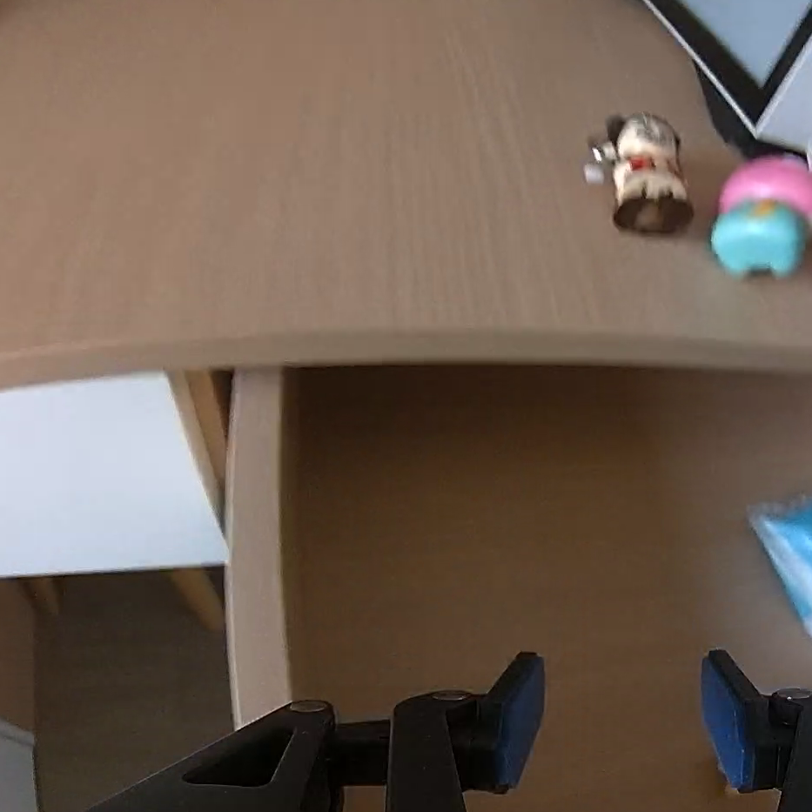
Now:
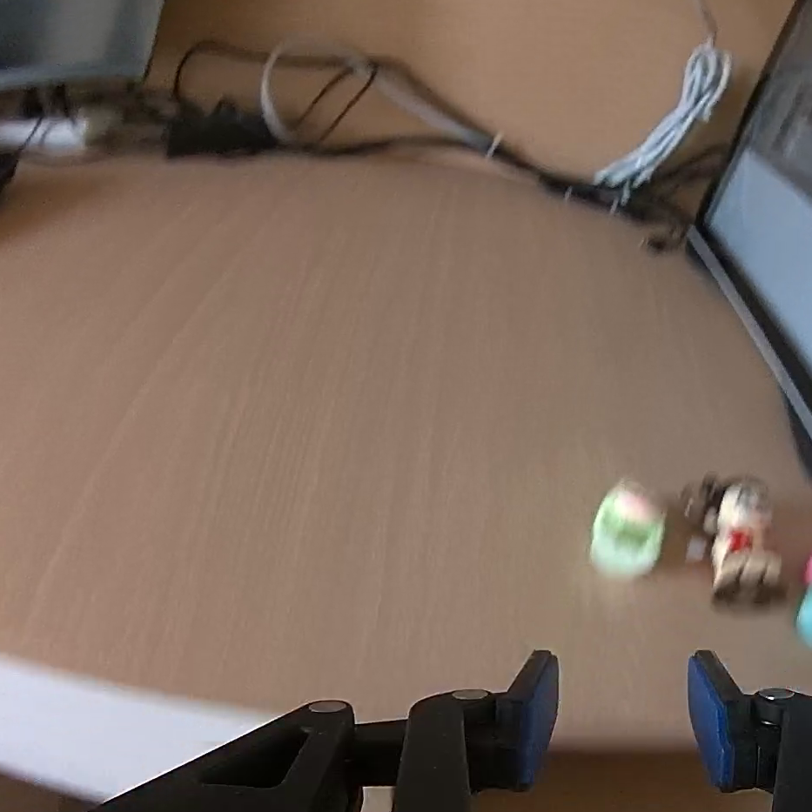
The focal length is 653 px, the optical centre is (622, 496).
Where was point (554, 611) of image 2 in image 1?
[442, 228]
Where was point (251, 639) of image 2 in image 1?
[129, 289]
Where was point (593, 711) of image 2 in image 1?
[484, 314]
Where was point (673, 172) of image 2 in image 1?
out of view
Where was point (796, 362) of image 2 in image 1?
[707, 43]
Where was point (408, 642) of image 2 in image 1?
[287, 264]
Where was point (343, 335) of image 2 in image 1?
[236, 50]
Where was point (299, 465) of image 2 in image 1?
[187, 146]
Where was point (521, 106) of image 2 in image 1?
out of view
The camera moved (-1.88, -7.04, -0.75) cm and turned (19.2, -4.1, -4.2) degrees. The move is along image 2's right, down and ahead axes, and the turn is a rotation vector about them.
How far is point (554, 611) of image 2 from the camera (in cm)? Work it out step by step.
Same point in image 1: (442, 228)
Lens distortion: too large to triangulate
Depth by eye ≈ 25.6 cm
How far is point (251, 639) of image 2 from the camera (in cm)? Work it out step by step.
Same point in image 1: (129, 289)
Lens distortion: too large to triangulate
Depth by eye ≈ 19.6 cm
